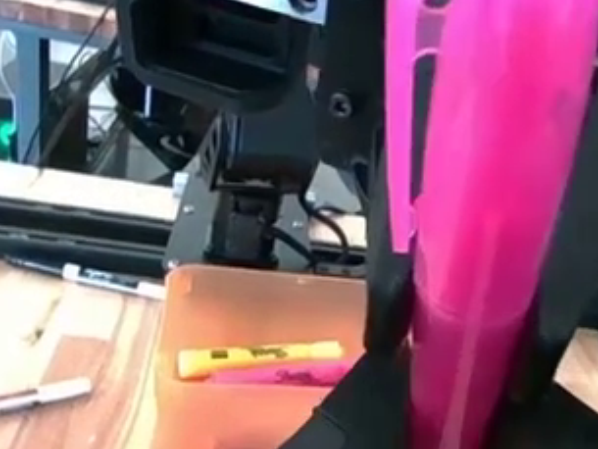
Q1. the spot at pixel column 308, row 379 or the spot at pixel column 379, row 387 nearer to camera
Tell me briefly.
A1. Should be the spot at pixel column 379, row 387.

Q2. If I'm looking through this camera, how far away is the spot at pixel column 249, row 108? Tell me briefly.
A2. Maybe 160 mm.

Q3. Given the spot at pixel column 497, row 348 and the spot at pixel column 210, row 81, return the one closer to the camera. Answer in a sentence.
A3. It looks like the spot at pixel column 497, row 348 is nearer.

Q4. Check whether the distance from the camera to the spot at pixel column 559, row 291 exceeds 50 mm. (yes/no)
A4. yes

